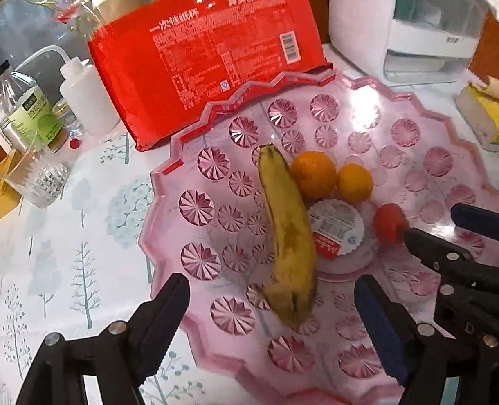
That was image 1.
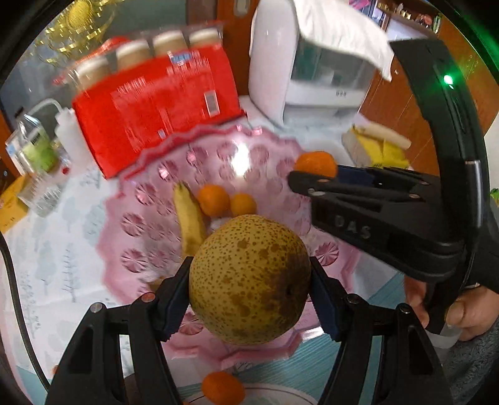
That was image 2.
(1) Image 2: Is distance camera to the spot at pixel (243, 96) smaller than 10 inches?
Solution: No.
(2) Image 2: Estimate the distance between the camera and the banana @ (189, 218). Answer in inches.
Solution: 7.9 inches.
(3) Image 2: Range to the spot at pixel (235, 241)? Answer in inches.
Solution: 3.3 inches.
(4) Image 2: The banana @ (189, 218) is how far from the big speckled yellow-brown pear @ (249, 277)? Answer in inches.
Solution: 5.7 inches.
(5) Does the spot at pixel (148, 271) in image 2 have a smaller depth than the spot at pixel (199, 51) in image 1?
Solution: Yes.
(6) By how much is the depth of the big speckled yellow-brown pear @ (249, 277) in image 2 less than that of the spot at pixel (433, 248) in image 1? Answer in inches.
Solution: 1.7 inches.
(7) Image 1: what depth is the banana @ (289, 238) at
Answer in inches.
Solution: 6.6 inches.
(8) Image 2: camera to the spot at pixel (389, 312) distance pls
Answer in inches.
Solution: 2.4 inches.
